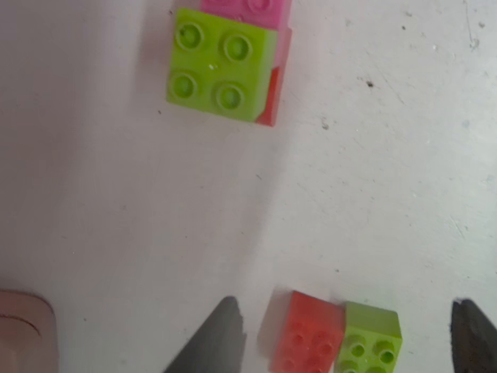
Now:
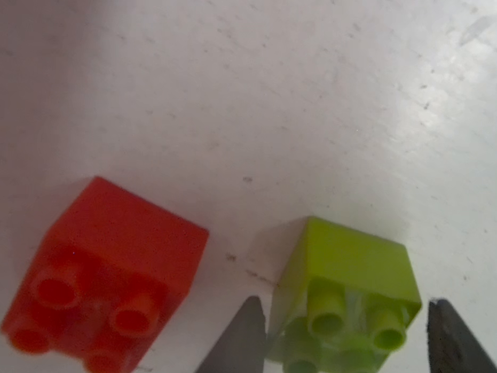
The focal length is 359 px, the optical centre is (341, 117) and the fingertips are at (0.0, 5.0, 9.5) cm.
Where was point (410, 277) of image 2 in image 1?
[398, 328]
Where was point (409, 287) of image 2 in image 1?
[397, 333]
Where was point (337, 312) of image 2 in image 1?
[361, 345]
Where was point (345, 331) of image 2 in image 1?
[366, 353]
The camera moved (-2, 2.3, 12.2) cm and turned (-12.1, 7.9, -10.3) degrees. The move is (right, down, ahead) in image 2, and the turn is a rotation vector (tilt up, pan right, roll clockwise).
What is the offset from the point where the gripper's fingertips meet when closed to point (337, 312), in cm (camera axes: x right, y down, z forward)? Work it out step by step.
Match in image 1: (361, 345)
Lens distortion: small, but non-square pixels can throw off triangulation
Estimated depth: about 8.1 cm
Right of the camera: about -0.1 cm
Down from the camera: about 4.1 cm
Offset = (right, down, depth) - fingertips = (-0.1, 4.1, 8.1) - (0.0, 5.0, 9.5) = (-0.1, -0.9, -1.4) cm
If I closed now, would that point be between the fingertips? maybe
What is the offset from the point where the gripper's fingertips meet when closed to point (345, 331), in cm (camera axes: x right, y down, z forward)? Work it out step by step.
Match in image 1: (366, 353)
Lens distortion: small, but non-square pixels can throw off triangulation
Estimated depth: about 8.7 cm
Right of the camera: about 0.1 cm
Down from the camera: about 4.9 cm
Offset = (right, down, depth) - fingertips = (0.1, 4.9, 8.7) - (0.0, 5.0, 9.5) = (0.1, -0.1, -0.8) cm
If I closed now, would that point be between the fingertips? yes
